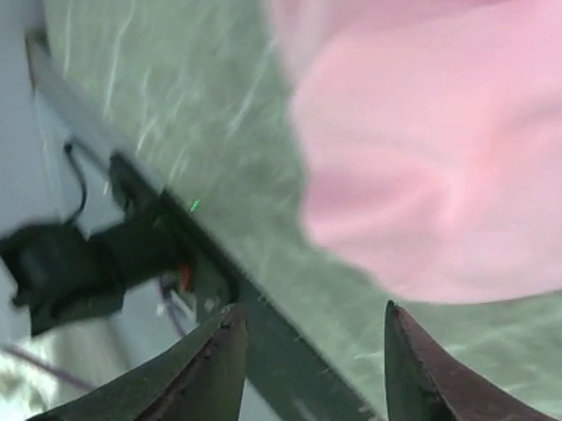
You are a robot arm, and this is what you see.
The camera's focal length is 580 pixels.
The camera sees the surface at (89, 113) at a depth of 61.7cm.
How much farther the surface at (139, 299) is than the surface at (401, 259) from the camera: 43.0cm.
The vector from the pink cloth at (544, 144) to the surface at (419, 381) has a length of 15.1cm.
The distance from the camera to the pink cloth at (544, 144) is 20.9cm.
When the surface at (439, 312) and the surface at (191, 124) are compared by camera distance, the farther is the surface at (191, 124).
